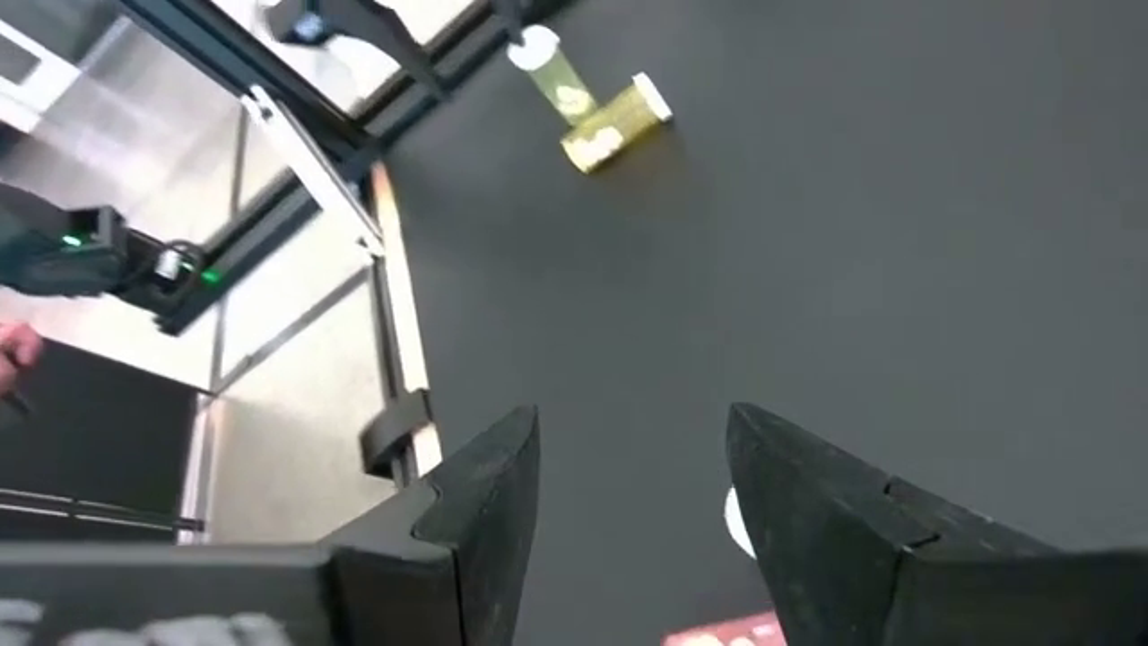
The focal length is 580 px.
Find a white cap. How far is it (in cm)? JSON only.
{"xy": [528, 54], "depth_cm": 34.2}
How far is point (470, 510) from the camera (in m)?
0.064
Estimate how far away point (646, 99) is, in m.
0.330
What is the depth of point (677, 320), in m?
0.283
